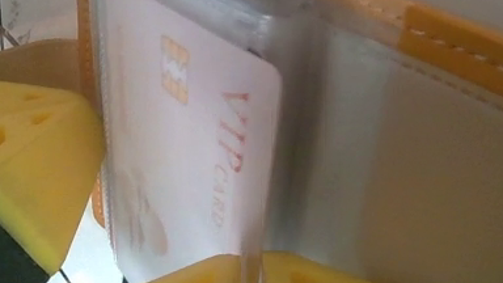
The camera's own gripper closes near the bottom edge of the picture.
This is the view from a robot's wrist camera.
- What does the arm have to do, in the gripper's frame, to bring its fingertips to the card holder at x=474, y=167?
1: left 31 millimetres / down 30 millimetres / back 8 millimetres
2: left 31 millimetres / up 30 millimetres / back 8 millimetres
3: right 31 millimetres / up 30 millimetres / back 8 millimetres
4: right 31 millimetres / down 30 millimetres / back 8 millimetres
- 3
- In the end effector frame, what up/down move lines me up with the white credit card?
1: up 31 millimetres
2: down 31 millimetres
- 1
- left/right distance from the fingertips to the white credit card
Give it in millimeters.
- left 10 millimetres
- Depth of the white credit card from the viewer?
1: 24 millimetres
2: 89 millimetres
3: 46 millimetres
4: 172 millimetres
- 2
